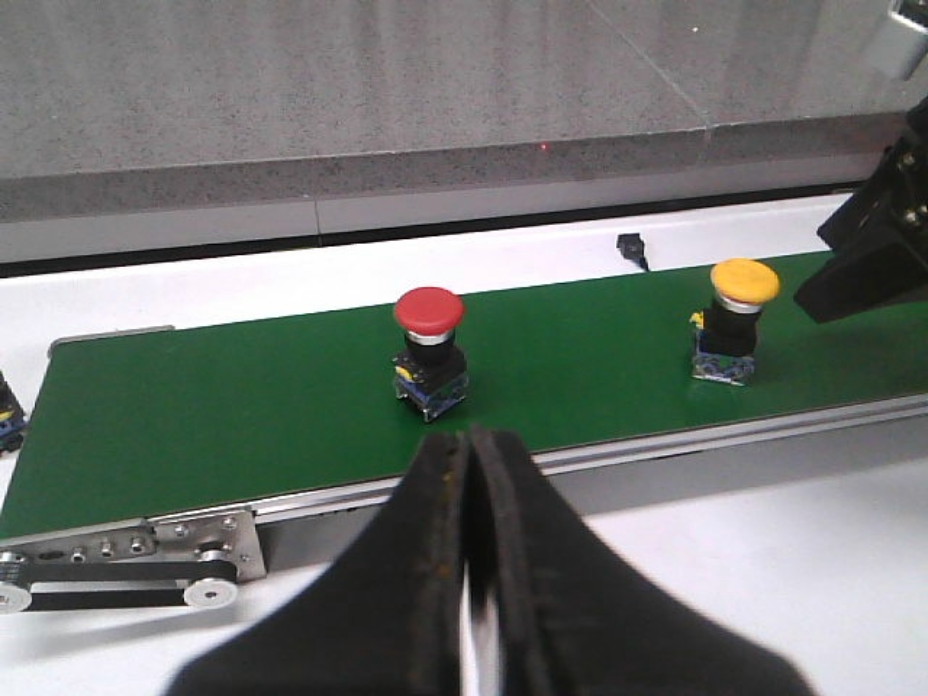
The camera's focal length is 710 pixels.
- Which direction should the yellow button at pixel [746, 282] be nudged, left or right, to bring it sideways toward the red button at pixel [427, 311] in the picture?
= left
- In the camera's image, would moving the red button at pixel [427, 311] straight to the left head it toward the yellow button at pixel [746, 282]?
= no
